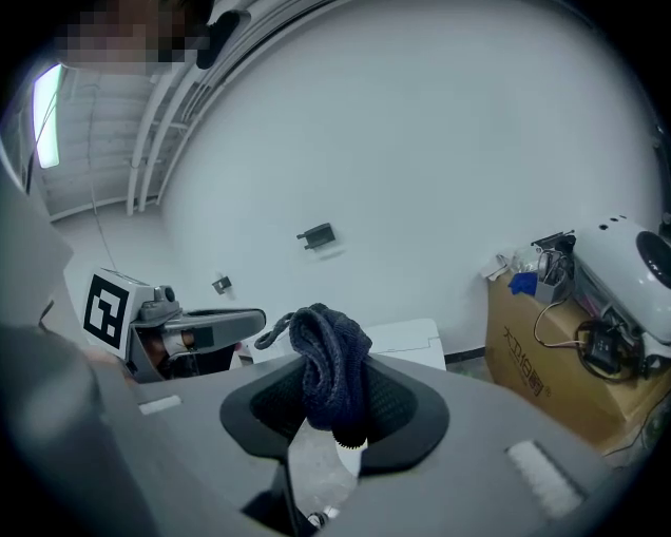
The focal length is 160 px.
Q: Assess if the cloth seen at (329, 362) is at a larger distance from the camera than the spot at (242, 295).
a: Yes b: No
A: b: No
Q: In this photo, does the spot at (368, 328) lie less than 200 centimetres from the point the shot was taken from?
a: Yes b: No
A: a: Yes
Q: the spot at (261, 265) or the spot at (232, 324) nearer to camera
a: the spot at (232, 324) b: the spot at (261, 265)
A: a: the spot at (232, 324)
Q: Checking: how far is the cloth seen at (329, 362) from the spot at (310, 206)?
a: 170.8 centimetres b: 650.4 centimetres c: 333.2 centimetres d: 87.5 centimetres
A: d: 87.5 centimetres
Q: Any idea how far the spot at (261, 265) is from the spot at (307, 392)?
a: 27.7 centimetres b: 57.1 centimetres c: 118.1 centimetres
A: c: 118.1 centimetres
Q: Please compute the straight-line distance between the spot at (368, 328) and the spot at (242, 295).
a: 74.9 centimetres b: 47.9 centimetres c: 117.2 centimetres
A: c: 117.2 centimetres
